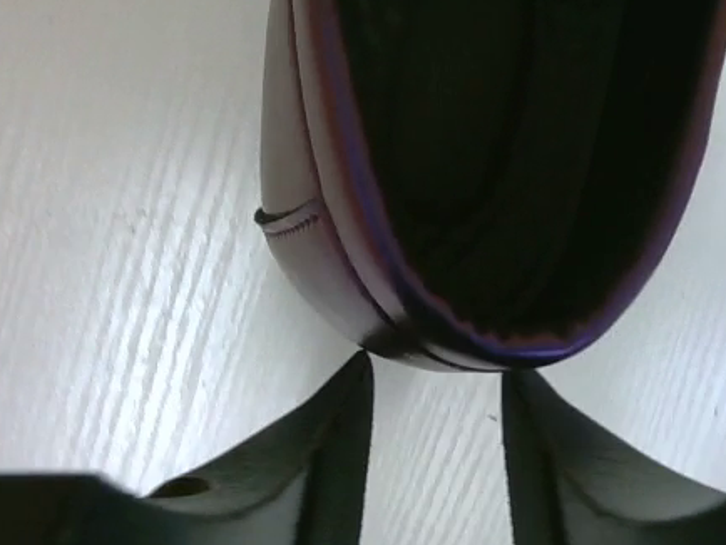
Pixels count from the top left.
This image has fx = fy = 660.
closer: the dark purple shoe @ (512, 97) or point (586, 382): the dark purple shoe @ (512, 97)
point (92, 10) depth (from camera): 0.174 metres
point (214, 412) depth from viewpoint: 0.187 metres
